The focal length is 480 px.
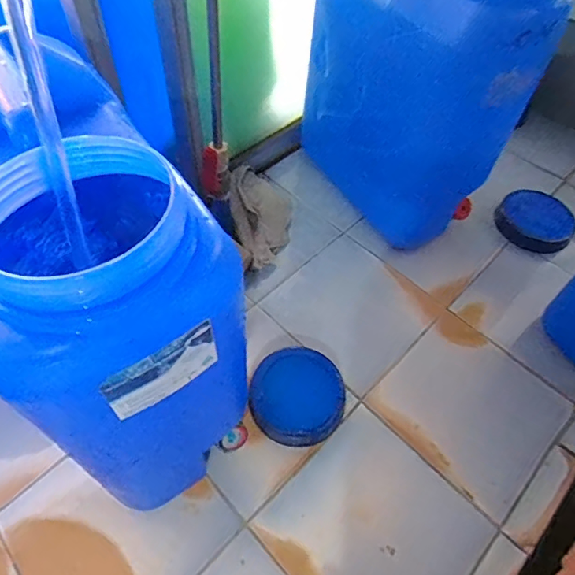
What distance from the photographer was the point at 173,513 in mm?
557

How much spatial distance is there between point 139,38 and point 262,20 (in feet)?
0.63

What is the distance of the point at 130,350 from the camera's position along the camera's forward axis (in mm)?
279

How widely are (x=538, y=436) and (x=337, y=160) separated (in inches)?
19.05

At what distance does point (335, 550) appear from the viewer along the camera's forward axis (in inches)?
21.85

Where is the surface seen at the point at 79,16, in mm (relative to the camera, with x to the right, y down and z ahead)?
(-222, -290, 477)

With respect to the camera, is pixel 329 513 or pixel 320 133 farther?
pixel 320 133

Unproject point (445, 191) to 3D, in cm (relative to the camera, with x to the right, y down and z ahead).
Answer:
(25.1, -15.6, 76.2)

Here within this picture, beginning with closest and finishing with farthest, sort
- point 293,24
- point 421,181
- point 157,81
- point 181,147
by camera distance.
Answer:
point 157,81 < point 181,147 < point 421,181 < point 293,24

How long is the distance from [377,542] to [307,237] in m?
0.43

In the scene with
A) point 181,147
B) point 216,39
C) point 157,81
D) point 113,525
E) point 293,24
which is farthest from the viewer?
point 293,24

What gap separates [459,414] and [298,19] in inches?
38.00

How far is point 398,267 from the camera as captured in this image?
0.76 metres

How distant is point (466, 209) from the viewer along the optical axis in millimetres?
756

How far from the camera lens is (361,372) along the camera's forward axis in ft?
2.45

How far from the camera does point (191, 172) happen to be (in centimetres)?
70.4

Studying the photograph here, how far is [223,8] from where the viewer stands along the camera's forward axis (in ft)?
2.02

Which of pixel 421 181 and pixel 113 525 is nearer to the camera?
pixel 113 525

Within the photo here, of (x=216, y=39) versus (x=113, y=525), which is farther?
(x=113, y=525)

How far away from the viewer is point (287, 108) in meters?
1.26

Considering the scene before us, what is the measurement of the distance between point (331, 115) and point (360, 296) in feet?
0.96

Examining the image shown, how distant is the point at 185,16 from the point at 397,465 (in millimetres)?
593

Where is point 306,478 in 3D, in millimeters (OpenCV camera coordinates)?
(22, 223, 591)
